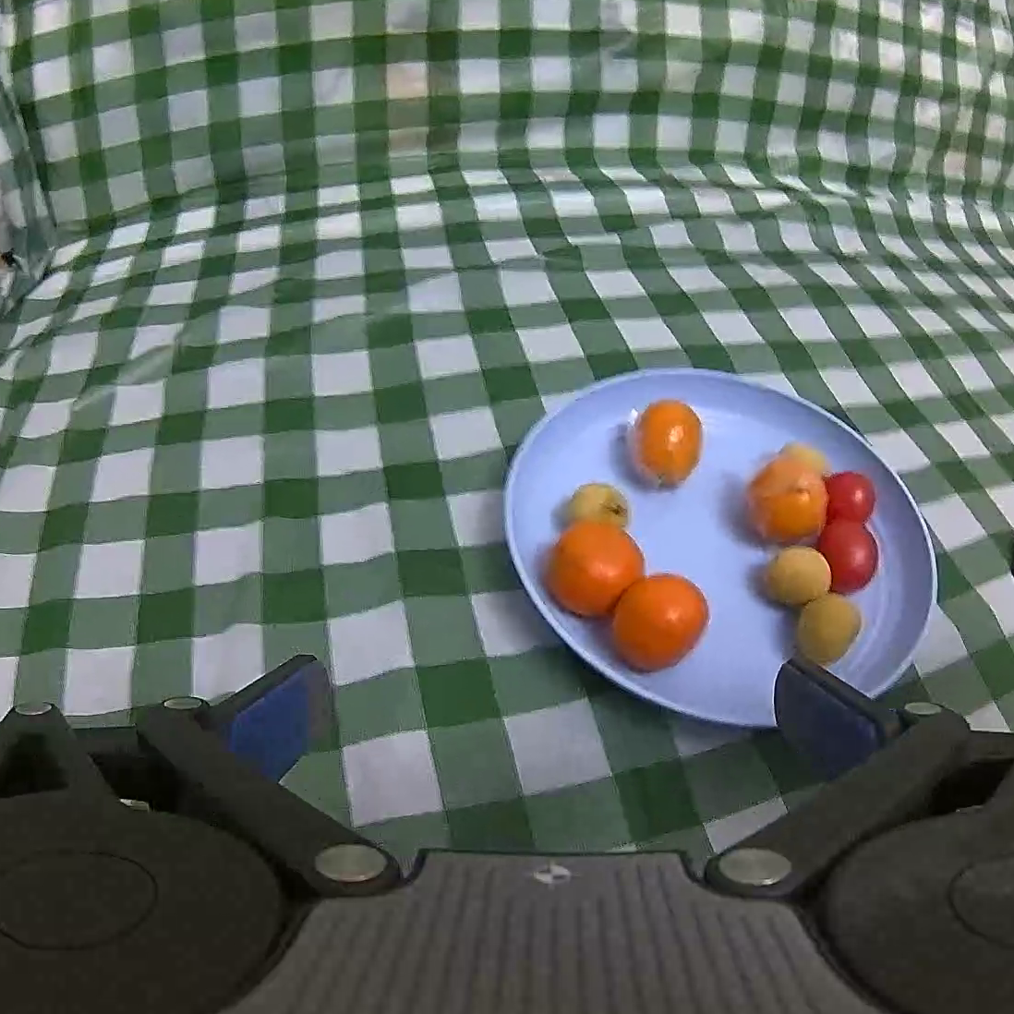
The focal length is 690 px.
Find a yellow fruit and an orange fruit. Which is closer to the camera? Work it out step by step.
Yellow fruit: at (798, 574), depth ≈ 28.3 cm
Orange fruit: at (659, 621), depth ≈ 24.8 cm
Depths: 24.8 < 28.3
Closer to the camera: orange fruit
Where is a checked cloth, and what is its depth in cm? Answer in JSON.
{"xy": [368, 170], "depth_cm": 52.9}
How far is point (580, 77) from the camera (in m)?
0.527
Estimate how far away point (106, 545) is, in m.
0.279
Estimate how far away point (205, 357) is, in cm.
37.1
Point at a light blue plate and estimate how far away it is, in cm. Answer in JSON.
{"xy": [691, 528], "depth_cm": 32.0}
